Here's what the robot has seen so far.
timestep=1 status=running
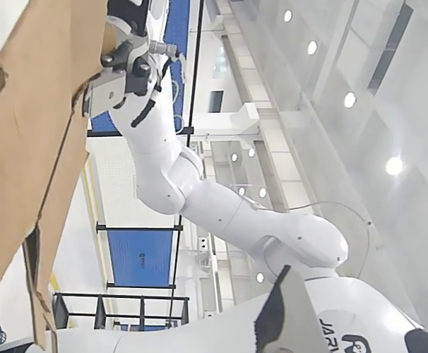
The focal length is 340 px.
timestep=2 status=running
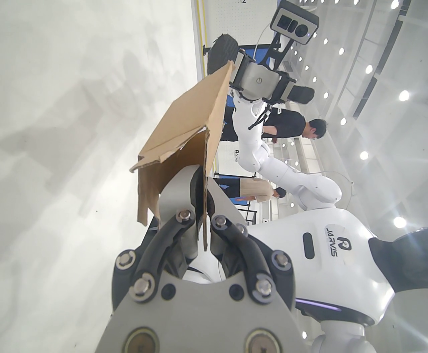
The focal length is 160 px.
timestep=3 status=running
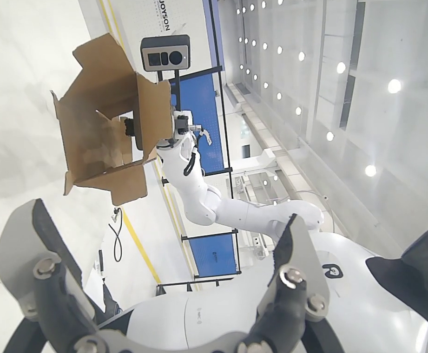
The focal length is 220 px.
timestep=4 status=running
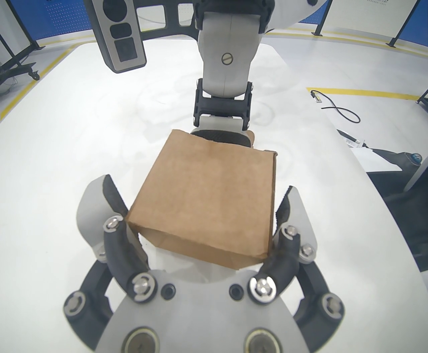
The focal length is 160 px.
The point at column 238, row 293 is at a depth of 0.2 feet.
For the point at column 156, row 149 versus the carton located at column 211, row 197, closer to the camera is the carton located at column 211, row 197.
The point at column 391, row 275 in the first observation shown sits 15.3 feet from the camera.
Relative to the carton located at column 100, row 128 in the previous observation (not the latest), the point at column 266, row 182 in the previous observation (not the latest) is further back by 20.4 feet.
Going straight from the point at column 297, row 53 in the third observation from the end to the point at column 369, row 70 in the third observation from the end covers 10.8 feet.
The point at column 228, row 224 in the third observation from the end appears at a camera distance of 0.3 feet.
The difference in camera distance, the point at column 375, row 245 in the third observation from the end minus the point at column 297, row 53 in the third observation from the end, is -17.7 feet.
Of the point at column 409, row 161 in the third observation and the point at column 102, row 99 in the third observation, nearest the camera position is the point at column 102, row 99 in the third observation.
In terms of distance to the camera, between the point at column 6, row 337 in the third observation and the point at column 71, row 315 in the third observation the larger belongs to the point at column 6, row 337 in the third observation.
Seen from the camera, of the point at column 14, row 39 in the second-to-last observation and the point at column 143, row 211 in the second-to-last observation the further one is the point at column 143, row 211 in the second-to-last observation.
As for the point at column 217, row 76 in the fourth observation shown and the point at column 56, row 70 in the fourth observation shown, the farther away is the point at column 56, row 70 in the fourth observation shown.
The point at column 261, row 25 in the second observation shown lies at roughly 7.0 feet from the camera.
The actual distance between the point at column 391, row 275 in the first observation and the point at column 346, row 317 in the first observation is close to 15.6 feet.
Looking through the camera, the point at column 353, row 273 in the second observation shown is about 1.1 feet away.
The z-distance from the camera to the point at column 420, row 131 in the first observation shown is 15.2 feet.
